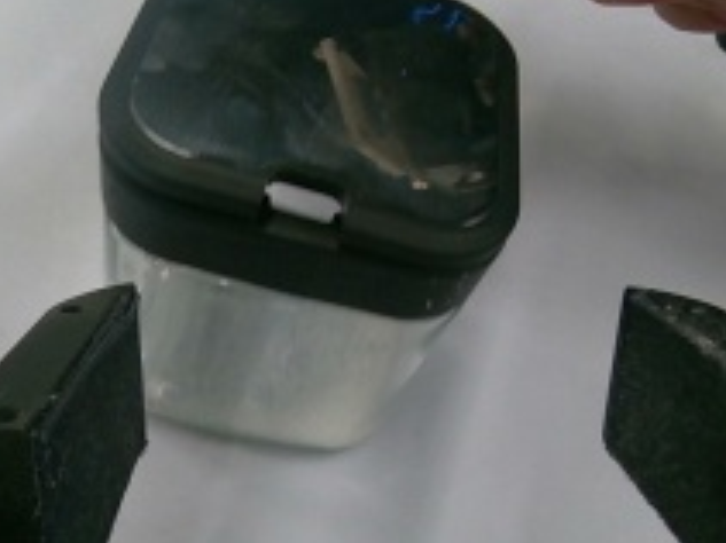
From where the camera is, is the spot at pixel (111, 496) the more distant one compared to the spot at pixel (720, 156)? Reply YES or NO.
NO
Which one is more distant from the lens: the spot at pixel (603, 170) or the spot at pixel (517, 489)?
spot at pixel (603, 170)
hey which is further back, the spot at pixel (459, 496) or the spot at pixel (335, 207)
spot at pixel (459, 496)
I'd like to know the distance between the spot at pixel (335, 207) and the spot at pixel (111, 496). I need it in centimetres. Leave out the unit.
5.9
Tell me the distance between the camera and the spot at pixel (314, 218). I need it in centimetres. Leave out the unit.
12.3
